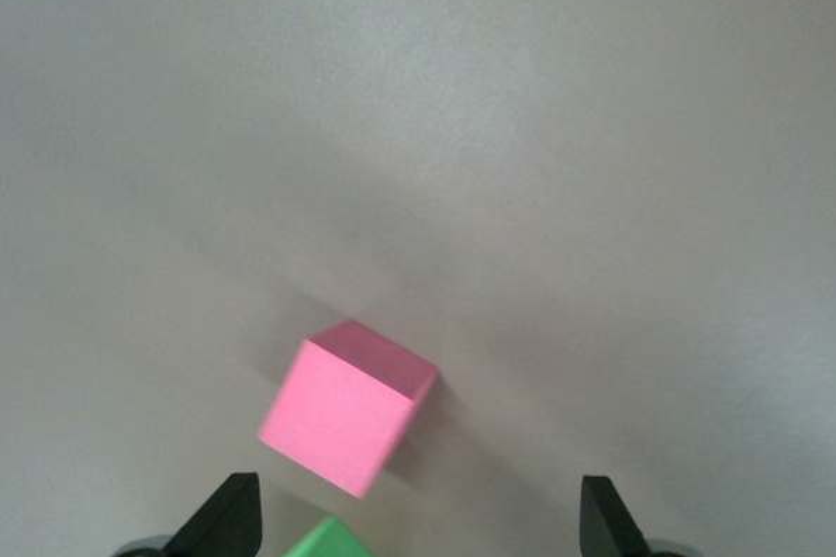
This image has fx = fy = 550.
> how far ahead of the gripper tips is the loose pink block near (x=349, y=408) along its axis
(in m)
0.097
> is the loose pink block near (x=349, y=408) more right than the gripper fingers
no
